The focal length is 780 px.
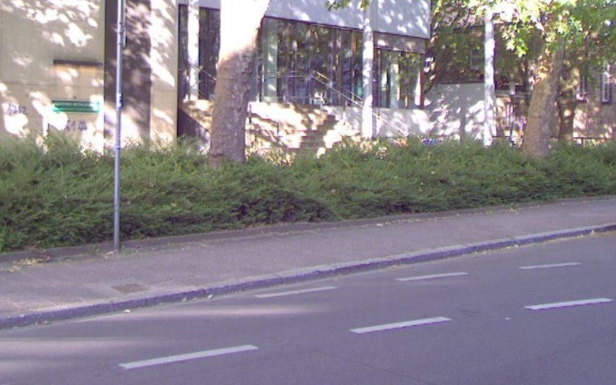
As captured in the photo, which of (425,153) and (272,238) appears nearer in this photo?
(272,238)

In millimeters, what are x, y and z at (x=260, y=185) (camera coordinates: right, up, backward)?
(-702, 101, -11163)

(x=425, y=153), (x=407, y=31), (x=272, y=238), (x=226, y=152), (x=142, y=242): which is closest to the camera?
(x=142, y=242)

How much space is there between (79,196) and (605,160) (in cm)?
1496

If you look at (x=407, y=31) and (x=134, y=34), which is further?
(x=407, y=31)

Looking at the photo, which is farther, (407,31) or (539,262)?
(407,31)

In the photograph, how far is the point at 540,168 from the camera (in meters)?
16.6

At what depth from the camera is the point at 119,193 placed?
9334 millimetres

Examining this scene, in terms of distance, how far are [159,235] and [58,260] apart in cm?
164

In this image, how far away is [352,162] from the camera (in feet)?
46.7

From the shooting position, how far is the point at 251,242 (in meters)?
10.2

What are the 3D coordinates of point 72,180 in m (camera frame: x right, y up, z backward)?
(-2.98, 0.14, -9.64)

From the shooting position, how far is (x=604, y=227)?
14.1 meters

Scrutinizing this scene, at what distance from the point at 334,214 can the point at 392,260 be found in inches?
96.5

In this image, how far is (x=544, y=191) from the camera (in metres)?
16.7

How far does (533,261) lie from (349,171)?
4.08 meters

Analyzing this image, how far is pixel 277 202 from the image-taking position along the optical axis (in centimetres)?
1142

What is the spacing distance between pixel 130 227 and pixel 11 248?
1.68 meters

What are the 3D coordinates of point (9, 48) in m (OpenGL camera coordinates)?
(-6.49, 2.99, -16.24)

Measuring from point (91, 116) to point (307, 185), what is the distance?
7.80 meters

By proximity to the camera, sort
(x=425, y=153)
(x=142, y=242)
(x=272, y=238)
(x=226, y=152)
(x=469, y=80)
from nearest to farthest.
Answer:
1. (x=142, y=242)
2. (x=272, y=238)
3. (x=226, y=152)
4. (x=425, y=153)
5. (x=469, y=80)

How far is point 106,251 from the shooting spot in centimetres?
908

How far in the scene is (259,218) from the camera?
36.7 feet
